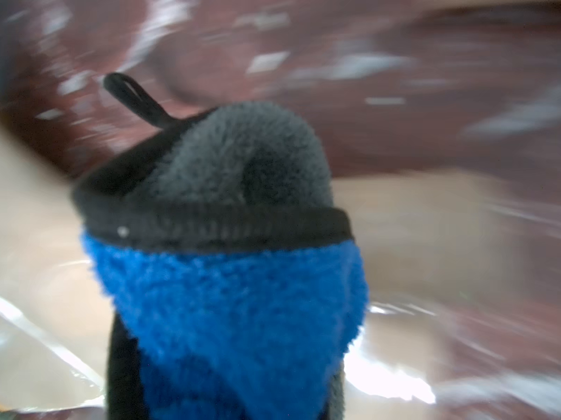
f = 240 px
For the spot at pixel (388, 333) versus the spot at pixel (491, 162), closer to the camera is the spot at pixel (491, 162).
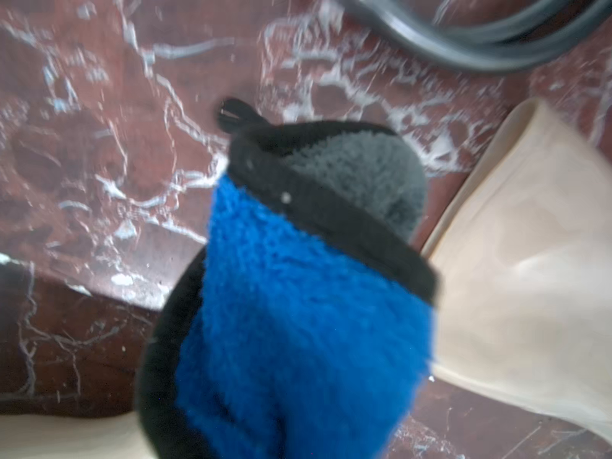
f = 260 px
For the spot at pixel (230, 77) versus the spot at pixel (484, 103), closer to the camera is the spot at pixel (230, 77).
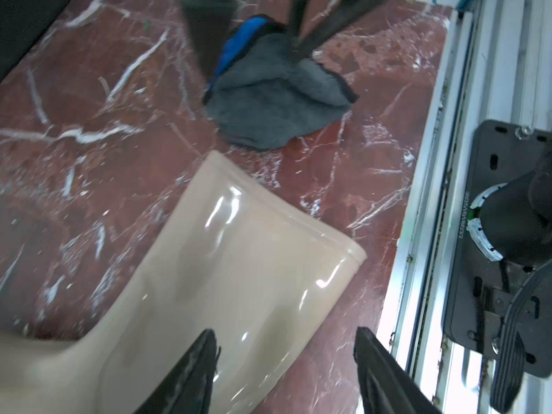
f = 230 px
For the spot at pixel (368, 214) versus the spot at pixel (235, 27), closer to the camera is the spot at pixel (368, 214).
